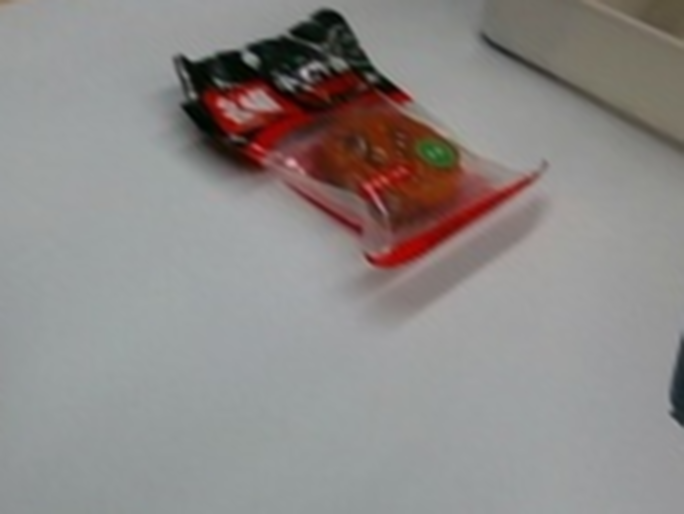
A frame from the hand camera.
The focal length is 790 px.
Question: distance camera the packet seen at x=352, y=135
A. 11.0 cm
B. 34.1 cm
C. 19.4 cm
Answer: B.

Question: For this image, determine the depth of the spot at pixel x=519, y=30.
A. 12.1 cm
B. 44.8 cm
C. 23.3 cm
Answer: B.

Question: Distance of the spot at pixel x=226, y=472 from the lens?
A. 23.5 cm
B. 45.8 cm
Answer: A.

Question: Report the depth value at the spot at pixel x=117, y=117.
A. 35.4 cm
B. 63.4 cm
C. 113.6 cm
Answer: A.

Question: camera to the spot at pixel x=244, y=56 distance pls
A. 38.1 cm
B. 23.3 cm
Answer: A.

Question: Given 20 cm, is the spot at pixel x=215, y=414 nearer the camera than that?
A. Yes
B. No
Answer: B.

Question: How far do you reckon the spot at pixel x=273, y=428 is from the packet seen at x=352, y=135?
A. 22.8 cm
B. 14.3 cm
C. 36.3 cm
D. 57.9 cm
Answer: B.

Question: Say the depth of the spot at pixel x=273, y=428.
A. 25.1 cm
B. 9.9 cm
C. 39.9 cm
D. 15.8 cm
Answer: A.

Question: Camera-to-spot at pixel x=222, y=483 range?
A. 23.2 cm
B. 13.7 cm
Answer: A.

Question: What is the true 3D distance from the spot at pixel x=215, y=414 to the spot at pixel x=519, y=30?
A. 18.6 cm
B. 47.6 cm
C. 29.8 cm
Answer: C.

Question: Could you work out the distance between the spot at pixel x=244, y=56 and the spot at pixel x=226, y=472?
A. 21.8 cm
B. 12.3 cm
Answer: A.

